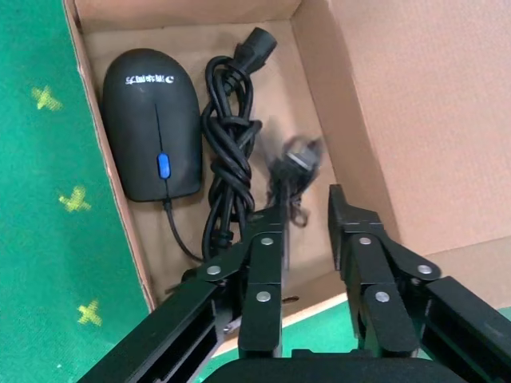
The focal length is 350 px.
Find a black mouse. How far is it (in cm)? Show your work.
Pixel: (150, 103)
Endpoints: (144, 49), (159, 200)
Size in the image = sqrt((159 - 144)^2 + (200 - 49)^2) = 152 px
True size: about 10.2 cm
Depth = focal length * true size / size in the image = 350 * 10.2 / 152 = 23.5 cm
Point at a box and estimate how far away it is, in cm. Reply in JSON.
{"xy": [458, 95], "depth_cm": 25.5}
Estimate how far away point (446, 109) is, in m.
0.257
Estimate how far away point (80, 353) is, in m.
0.223
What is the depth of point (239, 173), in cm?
24.5
